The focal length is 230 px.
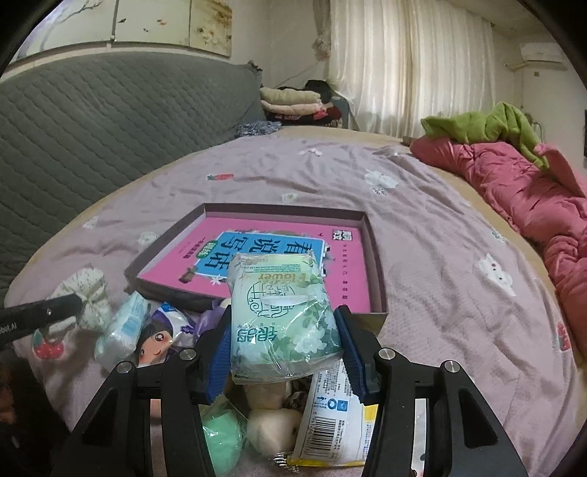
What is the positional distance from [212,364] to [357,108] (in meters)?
2.895

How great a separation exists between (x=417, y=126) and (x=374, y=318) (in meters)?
2.851

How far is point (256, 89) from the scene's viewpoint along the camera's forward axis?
57.43 inches

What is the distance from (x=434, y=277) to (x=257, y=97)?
5.911 feet

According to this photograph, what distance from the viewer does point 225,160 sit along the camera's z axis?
2.272ft

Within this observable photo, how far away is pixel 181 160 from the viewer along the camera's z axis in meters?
0.787

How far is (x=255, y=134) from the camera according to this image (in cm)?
126.1

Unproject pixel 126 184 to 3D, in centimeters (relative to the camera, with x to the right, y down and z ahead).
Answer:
(-56.5, -23.4, 60.8)

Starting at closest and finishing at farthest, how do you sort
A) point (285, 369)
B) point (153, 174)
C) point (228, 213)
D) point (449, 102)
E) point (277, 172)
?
point (285, 369)
point (228, 213)
point (277, 172)
point (153, 174)
point (449, 102)

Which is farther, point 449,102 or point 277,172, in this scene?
point 449,102

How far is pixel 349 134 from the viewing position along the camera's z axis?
1294 millimetres

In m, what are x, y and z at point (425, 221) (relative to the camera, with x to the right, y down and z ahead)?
(0.262, -0.059, 0.380)

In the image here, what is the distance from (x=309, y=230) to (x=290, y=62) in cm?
275.8

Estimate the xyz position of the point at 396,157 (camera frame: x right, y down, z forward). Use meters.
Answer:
(0.378, -0.330, 0.686)

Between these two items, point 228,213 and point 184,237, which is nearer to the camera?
point 184,237

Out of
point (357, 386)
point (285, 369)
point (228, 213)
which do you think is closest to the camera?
point (357, 386)

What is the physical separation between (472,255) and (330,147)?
26.96 inches

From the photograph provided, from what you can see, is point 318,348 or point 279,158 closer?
point 318,348

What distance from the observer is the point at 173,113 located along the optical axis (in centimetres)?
76.4

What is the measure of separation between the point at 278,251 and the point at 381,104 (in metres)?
2.727

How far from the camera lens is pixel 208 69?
2.991 feet

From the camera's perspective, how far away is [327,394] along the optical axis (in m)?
0.127

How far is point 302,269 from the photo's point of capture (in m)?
0.129
